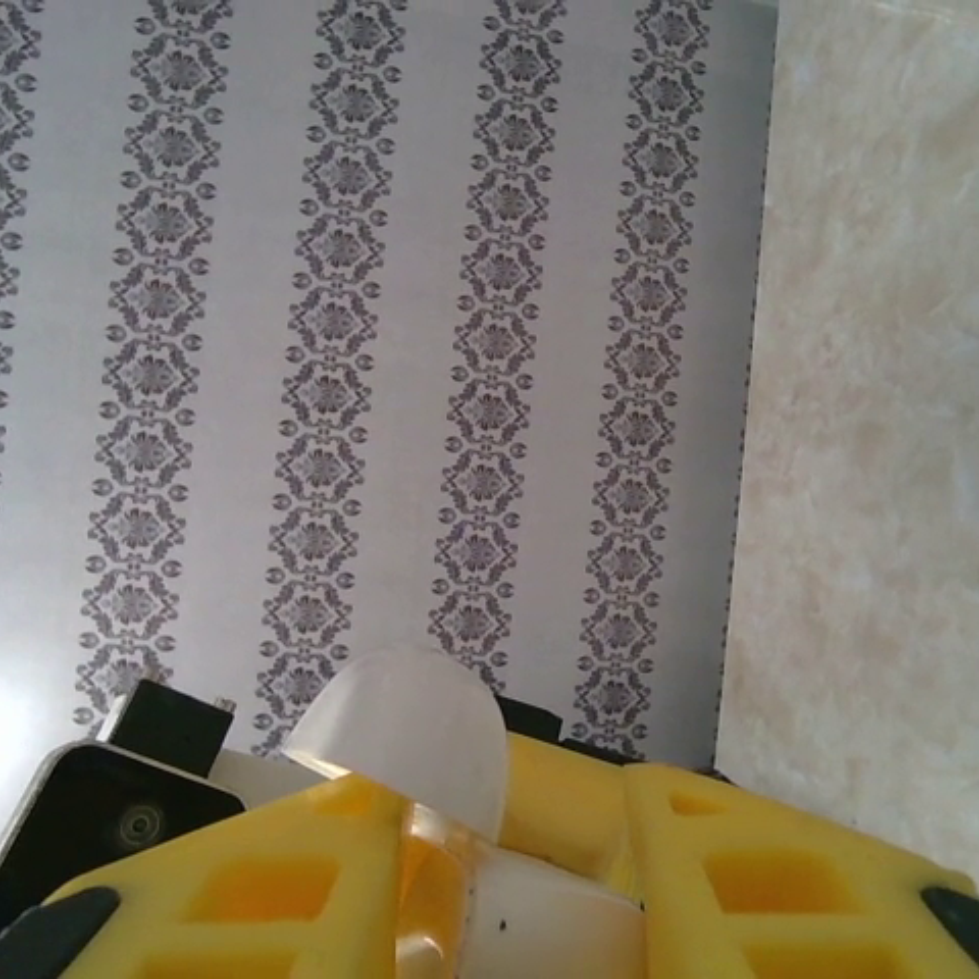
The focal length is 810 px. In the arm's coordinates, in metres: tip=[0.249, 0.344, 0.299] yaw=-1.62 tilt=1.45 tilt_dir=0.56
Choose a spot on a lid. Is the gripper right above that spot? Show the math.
Lid: at (400, 735)
Where the gripper would land: right of the picture
Offset right in the picture ≈ 0.014 m, ignoring height (the point only appears left of the landing spot because of the viewpoint)
Offset up in the picture ≈ 0.004 m
Picture right, in the arm's axes = (cos(yaw), sin(yaw)) = (cos(-1.62), sin(-1.62)) = (-0.049, -0.999)
Picture up, in the arm's axes = (-sin(yaw), cos(yaw)) = (0.999, -0.049)
Move = offset right · picture right + offset up · picture up = 0.014 · (-0.049, -0.999) + 0.004 · (0.999, -0.049) = (0.003, -0.014) m
New position = tip + move = (0.249, 0.344) + (0.003, -0.014) = (0.252, 0.330) m
Length of the move = √(0.003² + (-0.014)²) = 0.014 m
Lined up (within 0.02 m)? 0.014 < 0.02, so yes
